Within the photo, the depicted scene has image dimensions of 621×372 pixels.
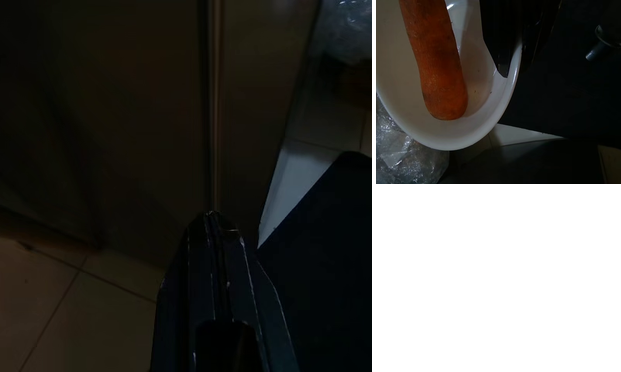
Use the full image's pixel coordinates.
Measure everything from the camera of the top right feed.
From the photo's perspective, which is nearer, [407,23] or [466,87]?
[407,23]

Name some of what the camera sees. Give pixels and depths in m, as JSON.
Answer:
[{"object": "round white bowl", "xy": [472, 131], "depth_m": 0.105}, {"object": "long orange carrot", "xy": [437, 57], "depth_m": 0.101}]

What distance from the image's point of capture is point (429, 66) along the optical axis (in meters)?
0.103

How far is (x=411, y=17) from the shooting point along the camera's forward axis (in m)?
0.093

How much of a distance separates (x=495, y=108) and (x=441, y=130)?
51 mm

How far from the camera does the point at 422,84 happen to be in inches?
4.49

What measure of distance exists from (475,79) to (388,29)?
0.271ft

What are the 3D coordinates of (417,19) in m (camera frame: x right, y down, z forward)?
(-0.050, -0.047, 0.093)

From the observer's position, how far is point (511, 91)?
3.08 inches

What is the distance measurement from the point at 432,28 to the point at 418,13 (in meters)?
0.011

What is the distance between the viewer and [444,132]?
11.4 centimetres

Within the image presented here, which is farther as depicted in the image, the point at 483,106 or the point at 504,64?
the point at 483,106

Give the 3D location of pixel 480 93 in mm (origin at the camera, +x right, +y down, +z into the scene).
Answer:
(-16, -1, 130)

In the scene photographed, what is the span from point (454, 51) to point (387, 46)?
0.212ft

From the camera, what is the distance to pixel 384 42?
0.126 m

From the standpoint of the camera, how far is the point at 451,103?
11.8 centimetres

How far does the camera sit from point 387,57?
130 mm
